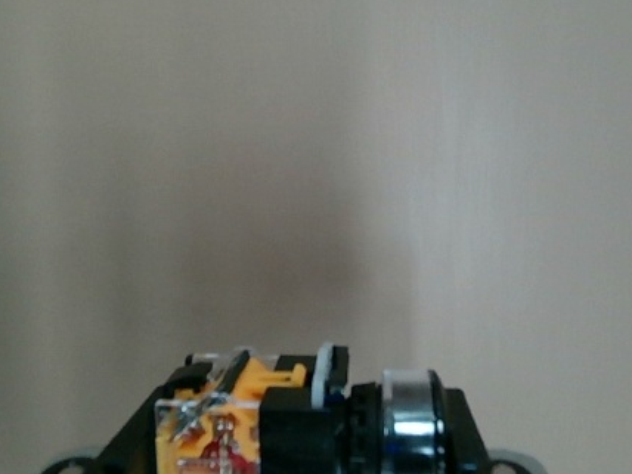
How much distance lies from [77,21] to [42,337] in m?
0.146

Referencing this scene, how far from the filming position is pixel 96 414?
27.6 centimetres

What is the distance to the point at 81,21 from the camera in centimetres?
25.8

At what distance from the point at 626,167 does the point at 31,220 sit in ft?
0.892

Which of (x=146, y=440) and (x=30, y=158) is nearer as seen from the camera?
(x=146, y=440)

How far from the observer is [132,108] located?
260 millimetres

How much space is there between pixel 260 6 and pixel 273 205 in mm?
89

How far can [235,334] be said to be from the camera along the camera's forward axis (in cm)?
26.8

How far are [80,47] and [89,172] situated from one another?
0.184 feet

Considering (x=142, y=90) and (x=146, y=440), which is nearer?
(x=146, y=440)

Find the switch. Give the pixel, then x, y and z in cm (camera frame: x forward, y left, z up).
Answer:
(275,455), at (12.9, 0.9, -4.8)

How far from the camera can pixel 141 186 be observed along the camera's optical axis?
0.263 meters

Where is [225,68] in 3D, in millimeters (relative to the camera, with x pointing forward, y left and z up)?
(255, 41, 76)

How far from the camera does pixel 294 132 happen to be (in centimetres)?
25.6

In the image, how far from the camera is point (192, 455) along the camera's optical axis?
132mm

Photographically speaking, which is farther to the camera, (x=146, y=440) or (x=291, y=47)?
(x=291, y=47)

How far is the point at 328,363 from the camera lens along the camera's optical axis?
14.5 centimetres

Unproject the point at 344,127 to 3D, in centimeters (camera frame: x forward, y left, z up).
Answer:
(25.4, -1.3, 4.9)
